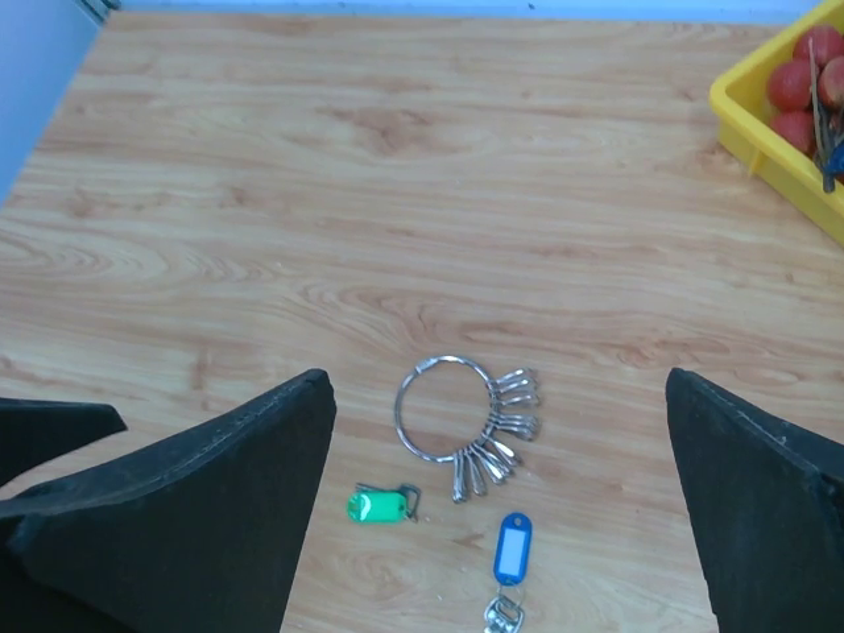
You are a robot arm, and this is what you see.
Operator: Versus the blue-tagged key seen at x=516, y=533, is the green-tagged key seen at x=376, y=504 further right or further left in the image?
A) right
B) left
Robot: B
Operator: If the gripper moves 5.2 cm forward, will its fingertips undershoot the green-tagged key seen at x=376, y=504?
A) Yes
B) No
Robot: A
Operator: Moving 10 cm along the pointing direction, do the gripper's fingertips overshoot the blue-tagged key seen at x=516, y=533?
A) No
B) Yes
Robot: B
